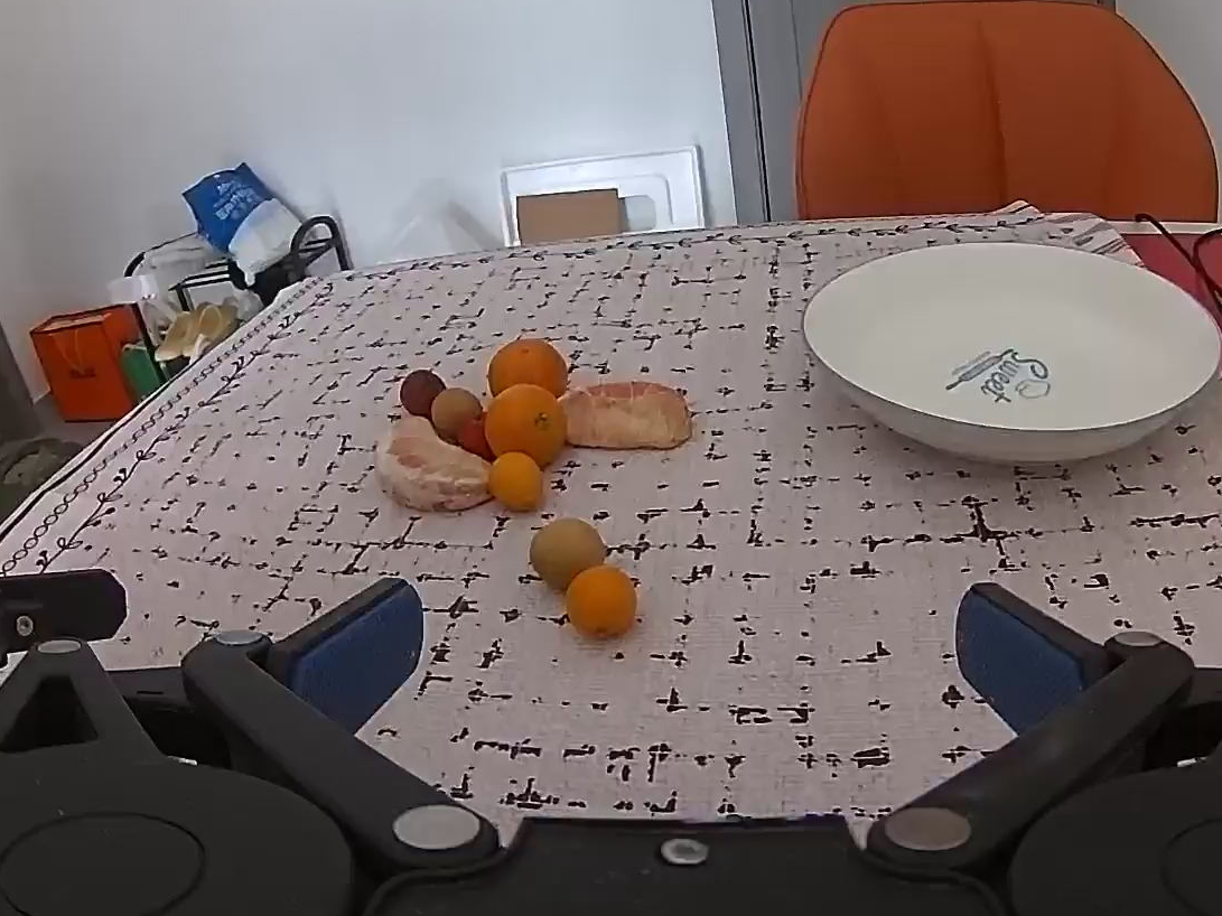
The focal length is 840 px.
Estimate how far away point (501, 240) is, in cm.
196.9
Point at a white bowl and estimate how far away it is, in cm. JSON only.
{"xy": [1015, 365], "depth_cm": 40.0}
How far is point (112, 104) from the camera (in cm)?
187.5
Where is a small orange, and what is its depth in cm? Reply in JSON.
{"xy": [600, 603], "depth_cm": 27.7}
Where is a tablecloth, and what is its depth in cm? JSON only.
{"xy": [830, 600], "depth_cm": 28.5}
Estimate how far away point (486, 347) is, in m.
0.50
